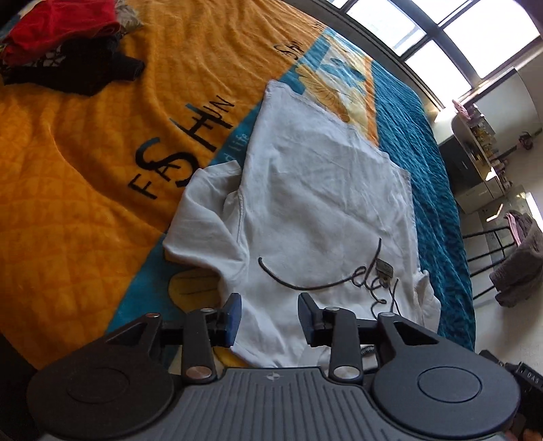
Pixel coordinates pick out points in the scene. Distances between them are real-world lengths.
1. I'd like to know the distance between the point at (191, 365) and the point at (327, 260). Round it.
Approximately 0.30 m.
2. I'd like to know the distance between the point at (153, 254) and the point at (261, 209). Round it.
Approximately 0.15 m.
3. I'd like to know the distance between the point at (229, 283) and the point at (375, 270). Round it.
Approximately 0.26 m.
4. distance camera the point at (261, 209)
Round it.
Approximately 0.32 m.
5. Depth to the point at (327, 260), please. Round it.
Approximately 0.34 m.
6. i need the depth for the point at (198, 198)
Round it.
Approximately 0.27 m.
